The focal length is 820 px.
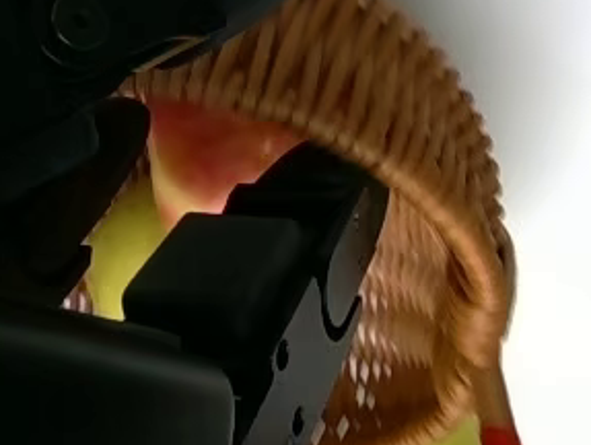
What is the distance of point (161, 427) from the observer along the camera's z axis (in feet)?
0.26

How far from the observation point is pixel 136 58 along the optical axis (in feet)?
0.29

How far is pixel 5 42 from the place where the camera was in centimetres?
7.5

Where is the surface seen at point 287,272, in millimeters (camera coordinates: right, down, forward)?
(-1, 7, 115)

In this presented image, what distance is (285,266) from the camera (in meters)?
0.12

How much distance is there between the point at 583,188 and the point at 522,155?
3.3 centimetres

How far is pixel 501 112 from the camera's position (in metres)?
0.29

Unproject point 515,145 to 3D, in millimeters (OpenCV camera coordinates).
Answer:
(80, -29, 302)

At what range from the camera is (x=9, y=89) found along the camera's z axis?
0.08 meters

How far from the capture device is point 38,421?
0.07 meters

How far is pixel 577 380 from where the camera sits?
0.45 m
